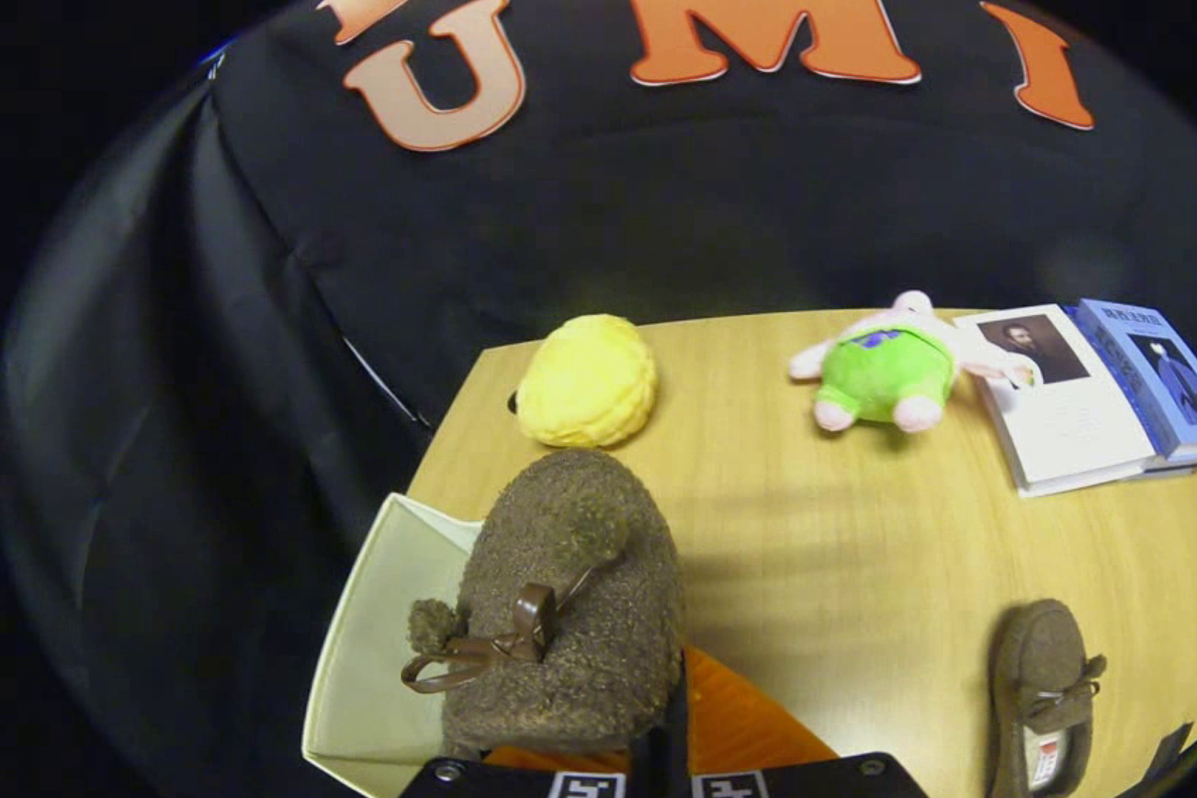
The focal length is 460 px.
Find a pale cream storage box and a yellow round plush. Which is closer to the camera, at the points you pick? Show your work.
Pale cream storage box: at (367, 667), depth ≈ 24.8 cm
Yellow round plush: at (586, 382), depth ≈ 44.4 cm
Comparison: 24.8 < 44.4
Answer: pale cream storage box
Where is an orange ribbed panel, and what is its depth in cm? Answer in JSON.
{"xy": [741, 725], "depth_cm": 9.0}
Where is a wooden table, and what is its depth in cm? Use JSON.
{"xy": [875, 555], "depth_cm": 36.3}
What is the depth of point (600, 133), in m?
0.451
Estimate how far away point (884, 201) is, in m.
0.463
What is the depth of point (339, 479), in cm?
74.3
